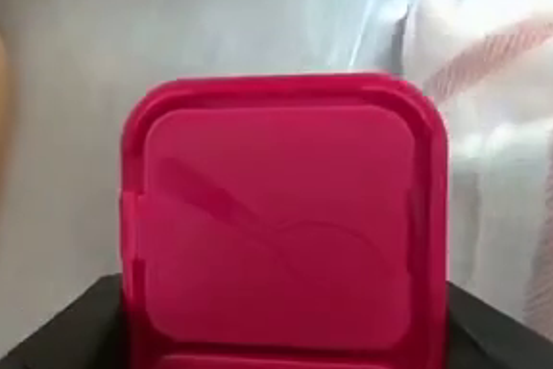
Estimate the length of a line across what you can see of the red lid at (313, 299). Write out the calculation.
True size ~ 4.4 cm
Endpoints: (127, 299), (444, 299)
Size in pixels = 444 - 127 = 317 px
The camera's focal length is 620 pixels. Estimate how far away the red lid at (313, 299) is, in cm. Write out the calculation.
Depth = focal length * true size / size in pixels = 620 * 4.4 / 317 = 8.6 cm
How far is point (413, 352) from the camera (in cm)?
8.3
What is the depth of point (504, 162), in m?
0.111
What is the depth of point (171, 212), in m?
0.088
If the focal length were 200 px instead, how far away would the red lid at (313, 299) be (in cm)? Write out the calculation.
Depth = focal length * true size / size in pixels = 200 * 4.4 / 317 = 2.8 cm
